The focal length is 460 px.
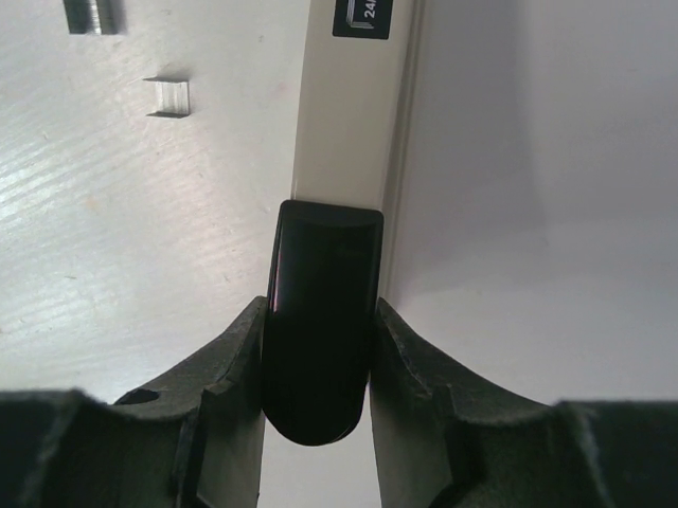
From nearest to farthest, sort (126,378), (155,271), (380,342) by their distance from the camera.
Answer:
(380,342), (155,271), (126,378)

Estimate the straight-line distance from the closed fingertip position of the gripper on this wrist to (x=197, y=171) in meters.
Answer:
0.073

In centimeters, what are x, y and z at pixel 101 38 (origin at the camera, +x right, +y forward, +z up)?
(-8.5, 15.9, 7.7)

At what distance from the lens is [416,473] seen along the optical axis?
69mm

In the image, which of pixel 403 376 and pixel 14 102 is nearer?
pixel 403 376

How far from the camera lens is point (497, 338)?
18.6cm

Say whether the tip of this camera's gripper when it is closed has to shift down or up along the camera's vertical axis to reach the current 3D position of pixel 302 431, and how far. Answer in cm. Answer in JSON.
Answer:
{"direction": "down", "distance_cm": 2.9}

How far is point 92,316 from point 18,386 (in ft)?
0.255

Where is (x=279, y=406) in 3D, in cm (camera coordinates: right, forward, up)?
(-1.6, 11.8, -4.0)

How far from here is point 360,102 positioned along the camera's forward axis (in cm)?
11.1

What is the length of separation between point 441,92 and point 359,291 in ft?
0.254

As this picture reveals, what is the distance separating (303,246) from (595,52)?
0.108 meters

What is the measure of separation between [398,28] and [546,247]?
0.325ft

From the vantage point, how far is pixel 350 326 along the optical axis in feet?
0.380

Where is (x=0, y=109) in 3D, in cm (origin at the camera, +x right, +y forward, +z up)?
(-13.5, 17.6, 5.8)

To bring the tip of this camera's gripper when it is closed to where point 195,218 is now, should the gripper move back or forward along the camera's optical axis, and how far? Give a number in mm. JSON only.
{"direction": "forward", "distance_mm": 34}

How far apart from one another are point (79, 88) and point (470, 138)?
0.144 meters

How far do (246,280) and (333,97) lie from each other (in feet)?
0.335

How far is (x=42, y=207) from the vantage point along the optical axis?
19.2 centimetres

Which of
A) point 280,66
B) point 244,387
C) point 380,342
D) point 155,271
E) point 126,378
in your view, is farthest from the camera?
point 126,378

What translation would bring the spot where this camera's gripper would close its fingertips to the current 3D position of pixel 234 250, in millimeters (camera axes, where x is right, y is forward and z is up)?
(-37, 37, 19)

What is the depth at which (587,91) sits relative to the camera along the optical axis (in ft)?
0.473

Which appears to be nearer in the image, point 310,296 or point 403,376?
point 403,376

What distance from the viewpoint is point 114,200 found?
0.185 m

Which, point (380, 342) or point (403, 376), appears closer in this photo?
point (403, 376)

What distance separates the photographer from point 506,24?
0.458 ft

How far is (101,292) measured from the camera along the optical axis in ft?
0.676
